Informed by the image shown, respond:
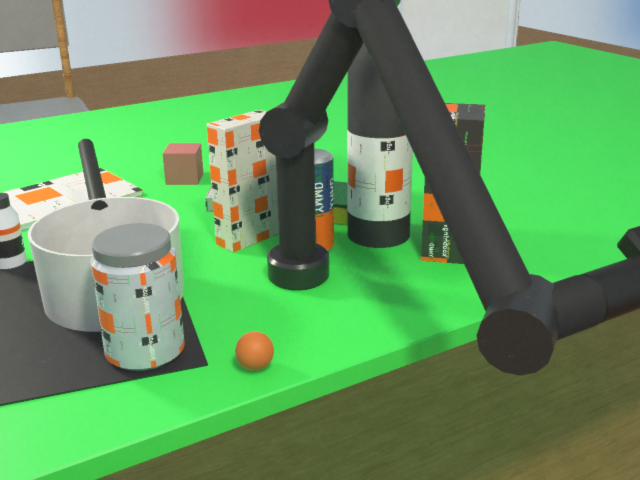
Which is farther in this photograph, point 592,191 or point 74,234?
point 592,191

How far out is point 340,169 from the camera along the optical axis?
1356 mm

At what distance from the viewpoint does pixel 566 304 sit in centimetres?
63.2

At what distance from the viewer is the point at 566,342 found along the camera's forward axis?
2.099m

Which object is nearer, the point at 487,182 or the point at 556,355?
the point at 487,182

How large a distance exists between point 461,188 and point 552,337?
0.151m

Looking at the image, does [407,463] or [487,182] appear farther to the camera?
[407,463]

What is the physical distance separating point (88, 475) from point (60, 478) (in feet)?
0.081

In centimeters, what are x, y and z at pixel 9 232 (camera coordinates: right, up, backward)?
(-39.8, 1.0, -100.7)

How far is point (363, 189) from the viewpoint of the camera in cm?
104.0

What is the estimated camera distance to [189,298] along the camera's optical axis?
3.112ft

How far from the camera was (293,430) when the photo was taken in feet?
5.848

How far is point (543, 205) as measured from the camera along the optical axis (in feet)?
3.926

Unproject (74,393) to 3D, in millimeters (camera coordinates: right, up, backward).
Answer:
(-243, -152, -777)

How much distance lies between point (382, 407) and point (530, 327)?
129.5 cm

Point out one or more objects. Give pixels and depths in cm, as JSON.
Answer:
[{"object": "block", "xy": [183, 163], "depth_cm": 128.4}, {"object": "bottle", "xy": [375, 162], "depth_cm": 101.8}]

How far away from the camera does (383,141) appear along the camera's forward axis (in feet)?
3.298

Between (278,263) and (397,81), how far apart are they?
306 mm
